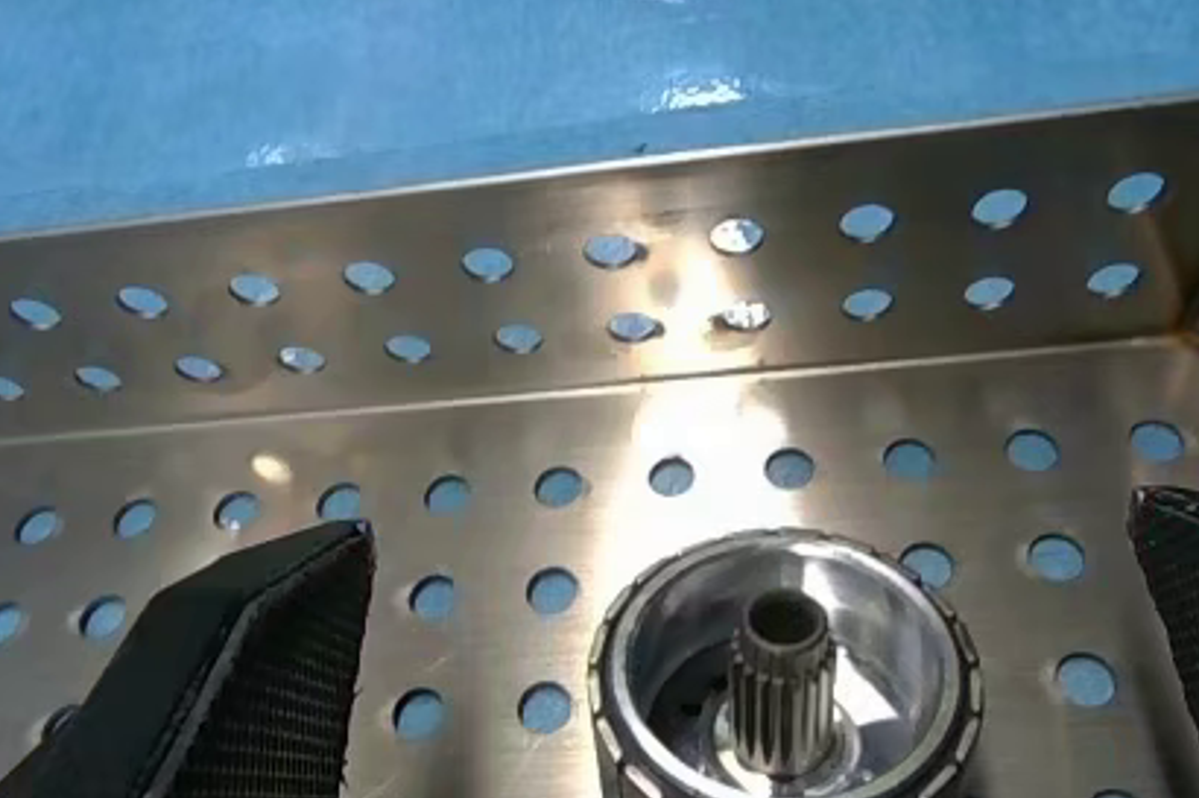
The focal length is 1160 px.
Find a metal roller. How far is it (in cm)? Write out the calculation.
Pixel: (788, 700)
Edges: (600, 776), (982, 717)
Apparent size = √((982 - 600)² + (776 - 717)²) = 387 px
Actual size ≈ 3.5 cm
Depth = focal length · actual size / apparent size = 1160 · 3.5 / 387 = 10.5 cm
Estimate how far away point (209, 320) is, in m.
0.15
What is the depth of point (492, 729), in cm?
13.5
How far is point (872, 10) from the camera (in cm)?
21.0
